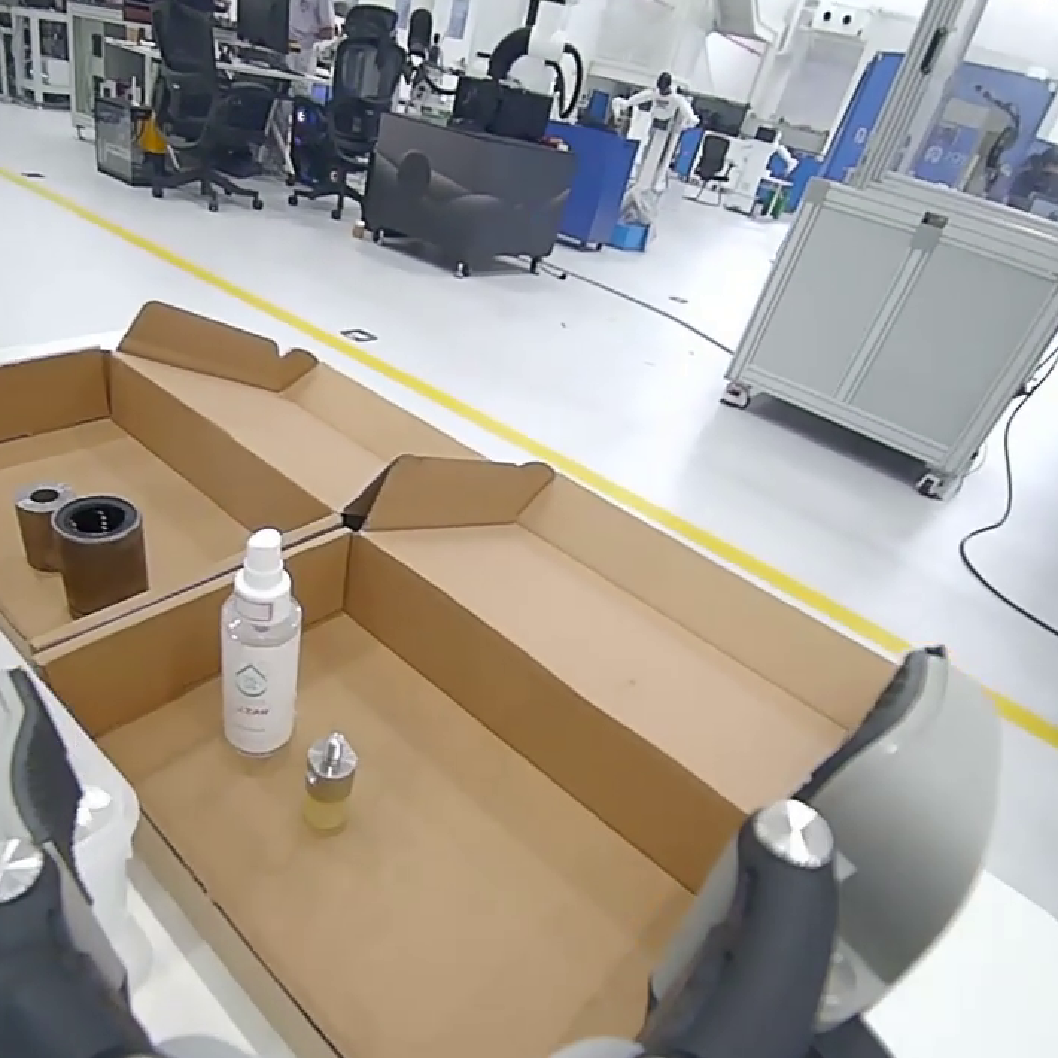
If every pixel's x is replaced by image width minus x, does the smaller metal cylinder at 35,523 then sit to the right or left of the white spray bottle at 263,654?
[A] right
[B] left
[A]
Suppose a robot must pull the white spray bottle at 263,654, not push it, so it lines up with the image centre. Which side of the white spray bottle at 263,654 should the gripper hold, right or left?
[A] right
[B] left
[A]
